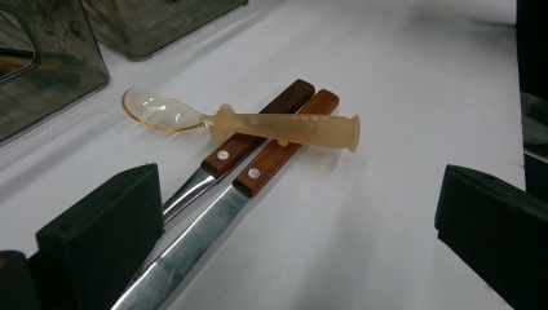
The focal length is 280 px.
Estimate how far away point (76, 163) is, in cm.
14.7
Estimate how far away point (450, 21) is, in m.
0.319
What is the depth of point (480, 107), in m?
0.216
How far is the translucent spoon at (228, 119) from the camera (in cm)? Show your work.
Actual size ≈ 13.7 cm
Edge pixels: (123, 106), (358, 136)
Size in the image = √((358 − 123)² + (136 − 106)²) = 237 px
Depth = focal length × actual size / size in the image = 280 × 13.7 / 237 = 16.2 cm
